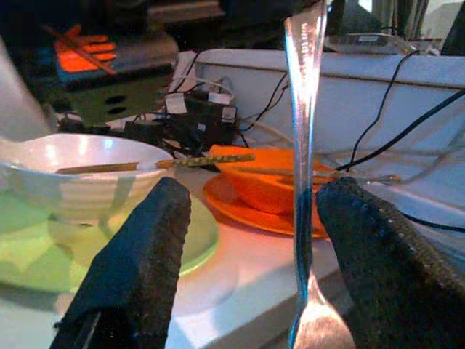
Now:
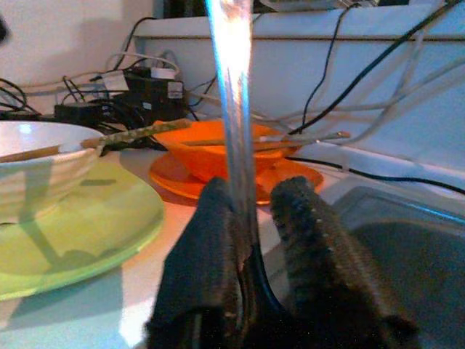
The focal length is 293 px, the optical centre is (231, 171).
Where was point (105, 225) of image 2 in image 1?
hidden
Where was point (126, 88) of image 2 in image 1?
[184, 109]
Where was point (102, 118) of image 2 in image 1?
[161, 135]
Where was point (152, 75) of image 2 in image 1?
[210, 100]
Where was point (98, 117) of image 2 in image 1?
[158, 134]
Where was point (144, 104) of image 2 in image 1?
[199, 125]
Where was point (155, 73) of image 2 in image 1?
[212, 98]
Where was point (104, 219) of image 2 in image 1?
hidden
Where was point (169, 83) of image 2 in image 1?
[224, 108]
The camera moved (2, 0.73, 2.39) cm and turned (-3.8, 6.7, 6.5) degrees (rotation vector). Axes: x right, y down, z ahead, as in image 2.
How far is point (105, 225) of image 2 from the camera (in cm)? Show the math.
Match in image 1: hidden, so can't triangulate
Depth ≈ 24.8 cm
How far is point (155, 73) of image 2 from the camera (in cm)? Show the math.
Match in image 1: (212, 98)
Lens distortion: small
With the camera's turn undone = (212, 98) rotated by (3.8, -6.7, -6.5) degrees = (167, 80)
Parallax in x = 167 - 155 = 12 px
Pixels from centre = 167 - 231 = -64 px
Depth = (focal length · move right - pixels from centre · move ahead) / parallax = (293 · 2 - (-64) · 2.39) / 12 = (586 - (-152.96)) / 12 = 738.96 / 12 = 61.6 cm
